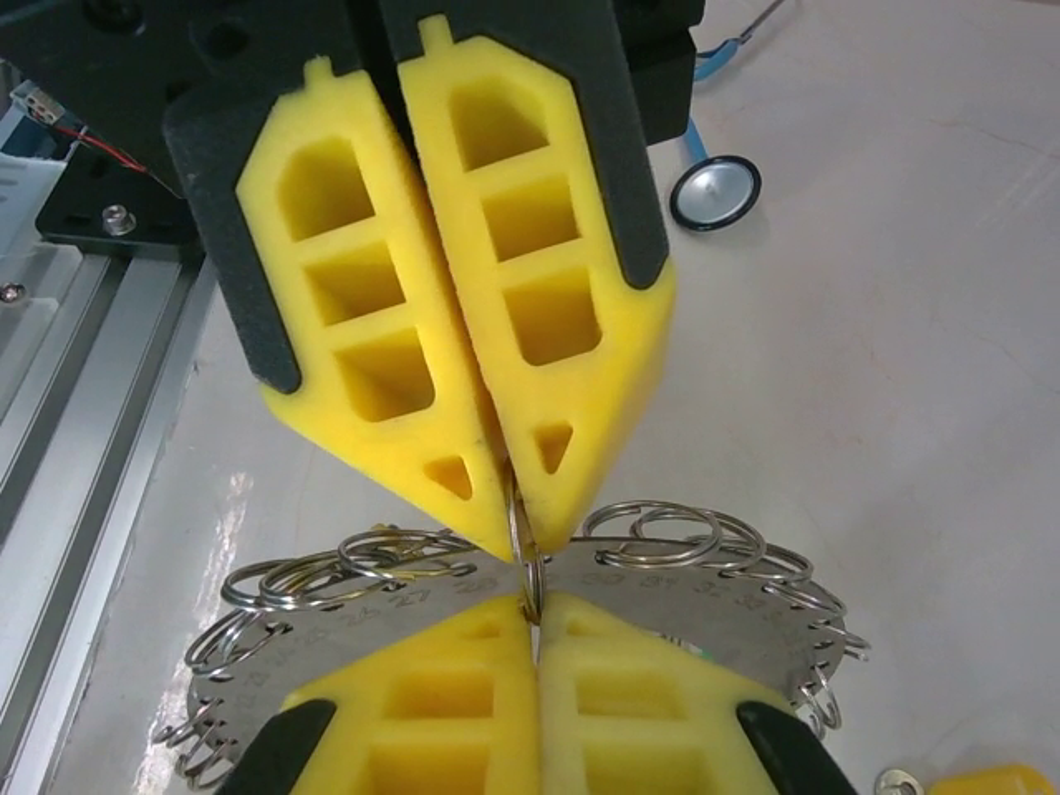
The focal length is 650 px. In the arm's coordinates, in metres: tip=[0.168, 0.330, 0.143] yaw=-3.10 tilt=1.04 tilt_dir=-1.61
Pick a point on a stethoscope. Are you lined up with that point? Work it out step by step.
Stethoscope: pixel (719, 189)
Going straight down, the gripper lands at: (536, 630)
Error right in the image ≈ 0.108 m
Error up in the image ≈ 0.242 m
Image right, in the arm's axes = (cos(yaw), sin(yaw)) = (cos(-3.10), sin(-3.10)) = (-0.999, -0.042)
Image up, in the arm's axes = (-sin(yaw), cos(yaw)) = (0.042, -0.999)
Move = error right × image right + error up × image up = 0.108 × (-0.999, -0.042) + 0.242 × (0.042, -0.999) = (-0.098, -0.246) m
New position = tip + move = (0.168, 0.330) + (-0.098, -0.246) = (0.070, 0.084) m
Length of the move = √((-0.098)² + (-0.246)²) = 0.265 m
Lined up (within 0.02 m)? 0.265 ≥ 0.02, so no
